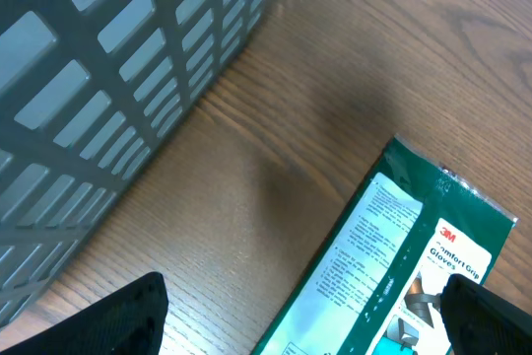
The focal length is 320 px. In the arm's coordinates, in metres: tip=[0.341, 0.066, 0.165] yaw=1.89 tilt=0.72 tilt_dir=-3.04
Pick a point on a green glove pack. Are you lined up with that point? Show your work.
Green glove pack: at (422, 230)
Spot straight below the gripper: (260, 270)
Gap right in the image ≈ 0.139 m
Gap up in the image ≈ 0.034 m
Image right, in the arm's axes = (cos(yaw), sin(yaw)) = (cos(1.89), sin(1.89)) = (-0.314, 0.949)
Image up, in the arm's axes = (-sin(yaw), cos(yaw)) = (-0.949, -0.314)
Move = gap right × image right + gap up × image up = 0.139 × (-0.314, 0.949) + 0.034 × (-0.949, -0.314) = (-0.076, 0.121) m
Goal = tip + move = (0.341, 0.066) + (-0.076, 0.121) = (0.265, 0.187) m
Distance to move = √((-0.076)² + 0.121²) = 0.143 m
Lined up (within 0.02 m)? 0.143 ≥ 0.02, so no
